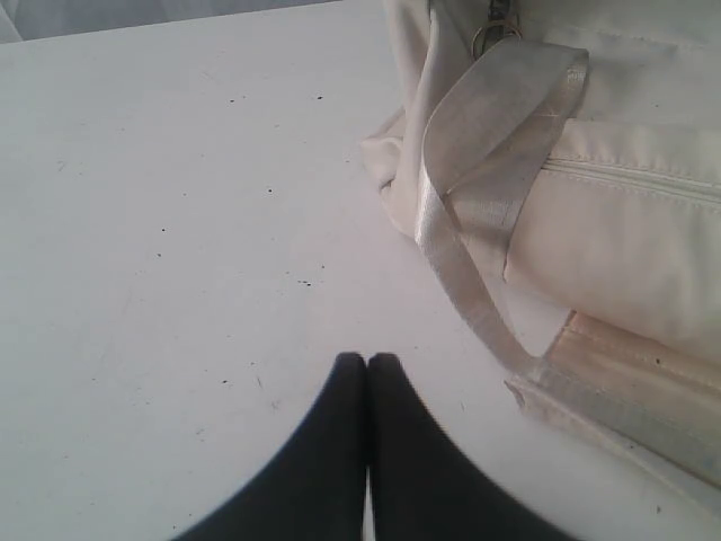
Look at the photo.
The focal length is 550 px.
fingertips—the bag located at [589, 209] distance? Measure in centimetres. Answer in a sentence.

Measured at the fingertips, my distance to the bag located at [589, 209] is 17.2 cm.

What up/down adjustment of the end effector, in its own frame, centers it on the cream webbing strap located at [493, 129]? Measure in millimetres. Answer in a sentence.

The up/down move of the end effector in its own frame that lines it up with the cream webbing strap located at [493, 129] is 30 mm up.

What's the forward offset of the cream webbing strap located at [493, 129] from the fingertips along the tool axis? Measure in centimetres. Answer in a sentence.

To be level with the cream webbing strap located at [493, 129], the gripper must still advance 17.5 cm.

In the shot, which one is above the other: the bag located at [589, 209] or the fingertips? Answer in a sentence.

In the shot, the bag located at [589, 209] is above the fingertips.

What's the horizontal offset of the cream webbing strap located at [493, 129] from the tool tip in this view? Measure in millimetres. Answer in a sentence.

To be in line with the cream webbing strap located at [493, 129], the fingertips should slide 65 mm to the right.

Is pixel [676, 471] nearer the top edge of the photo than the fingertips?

No.

